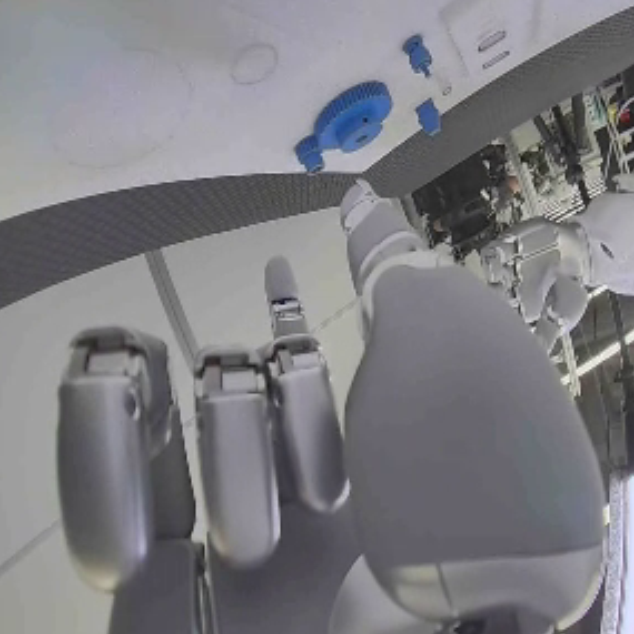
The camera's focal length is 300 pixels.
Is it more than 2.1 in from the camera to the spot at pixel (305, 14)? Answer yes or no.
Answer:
yes
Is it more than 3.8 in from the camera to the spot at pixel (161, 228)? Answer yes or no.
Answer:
yes
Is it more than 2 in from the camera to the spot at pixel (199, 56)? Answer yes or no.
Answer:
yes
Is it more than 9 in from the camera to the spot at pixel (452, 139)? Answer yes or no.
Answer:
yes
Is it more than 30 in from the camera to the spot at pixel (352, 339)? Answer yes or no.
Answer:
yes
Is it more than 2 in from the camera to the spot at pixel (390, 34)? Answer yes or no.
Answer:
yes
